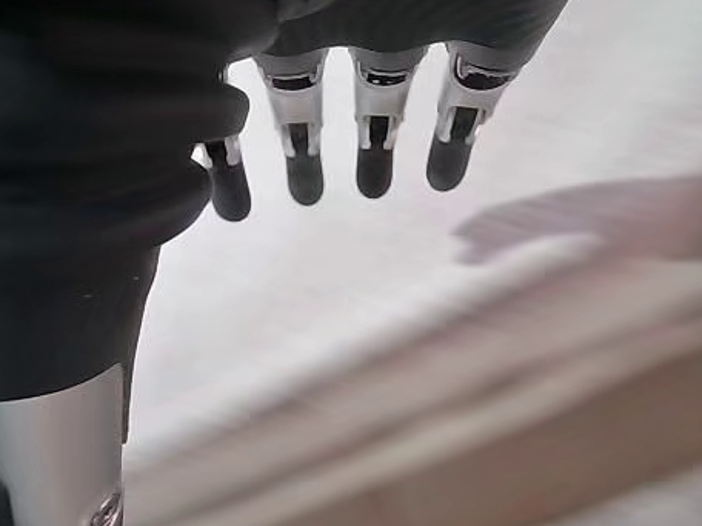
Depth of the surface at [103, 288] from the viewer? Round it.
Depth: 0.06 meters.

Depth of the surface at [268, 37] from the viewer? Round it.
Depth: 0.07 meters.

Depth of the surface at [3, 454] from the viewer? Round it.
Depth: 0.06 meters.

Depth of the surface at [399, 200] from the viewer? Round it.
Depth: 0.25 meters.

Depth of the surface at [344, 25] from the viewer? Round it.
Depth: 0.09 meters.

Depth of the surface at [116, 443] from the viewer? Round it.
Depth: 0.08 meters.

